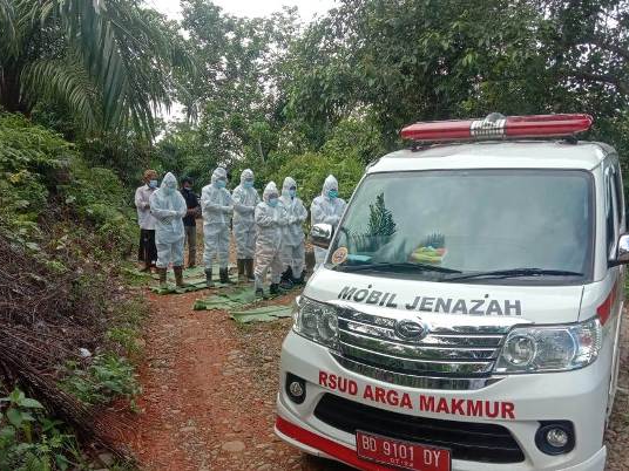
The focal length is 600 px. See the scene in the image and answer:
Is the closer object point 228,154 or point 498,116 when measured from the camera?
point 498,116

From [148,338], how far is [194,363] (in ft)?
3.12

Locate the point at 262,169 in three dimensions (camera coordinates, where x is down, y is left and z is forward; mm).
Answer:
(-2205, 1740, 19996)

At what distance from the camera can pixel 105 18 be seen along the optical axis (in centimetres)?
621

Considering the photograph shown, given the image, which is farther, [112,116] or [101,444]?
[112,116]

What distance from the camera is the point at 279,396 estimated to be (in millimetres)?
3576

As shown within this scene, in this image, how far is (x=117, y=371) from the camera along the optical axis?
14.7 feet

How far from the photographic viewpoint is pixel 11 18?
25.1 feet

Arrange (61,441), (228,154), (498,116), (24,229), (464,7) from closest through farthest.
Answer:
(61,441), (498,116), (24,229), (464,7), (228,154)

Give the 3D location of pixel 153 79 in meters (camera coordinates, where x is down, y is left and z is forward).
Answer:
(-2.14, 2.20, 8.16)

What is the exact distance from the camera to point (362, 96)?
9.80m

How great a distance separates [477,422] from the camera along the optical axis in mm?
2847

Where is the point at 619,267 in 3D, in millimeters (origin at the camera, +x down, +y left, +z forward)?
(223, -2107, 4219)

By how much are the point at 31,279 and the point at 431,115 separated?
7.08 meters

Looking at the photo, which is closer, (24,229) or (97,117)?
(24,229)

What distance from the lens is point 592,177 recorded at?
11.9 ft

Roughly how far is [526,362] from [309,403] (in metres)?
1.19

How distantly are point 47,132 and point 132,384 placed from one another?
7.51 metres

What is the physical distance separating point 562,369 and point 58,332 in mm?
3658

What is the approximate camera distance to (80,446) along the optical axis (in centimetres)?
354

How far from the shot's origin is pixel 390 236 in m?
3.84

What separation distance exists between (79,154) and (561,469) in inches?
473

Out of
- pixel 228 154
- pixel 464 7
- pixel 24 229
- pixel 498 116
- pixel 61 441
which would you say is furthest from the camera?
pixel 228 154
